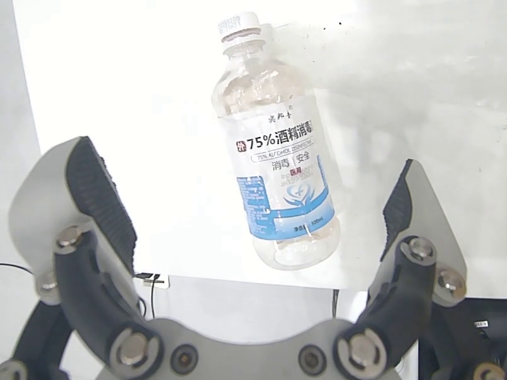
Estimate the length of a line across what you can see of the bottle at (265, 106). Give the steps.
Actual size ≈ 17.6 cm
Endpoints: (238, 14), (311, 264)
Size in pixels = √((311 - 238)² + (264 - 14)²) = 260 px
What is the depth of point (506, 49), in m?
0.20
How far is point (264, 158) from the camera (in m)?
0.19
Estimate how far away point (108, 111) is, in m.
0.28
